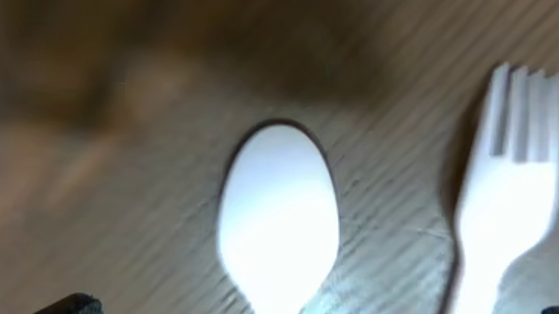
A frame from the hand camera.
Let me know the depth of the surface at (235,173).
around 13.9 cm
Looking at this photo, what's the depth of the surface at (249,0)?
around 12.8 cm
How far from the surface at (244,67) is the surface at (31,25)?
around 5.5 cm
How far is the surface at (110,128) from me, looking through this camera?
around 13.8 cm
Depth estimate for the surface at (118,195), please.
around 14.3 cm
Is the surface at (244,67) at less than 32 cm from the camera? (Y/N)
Y
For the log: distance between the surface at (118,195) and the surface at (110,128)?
around 1.9 cm
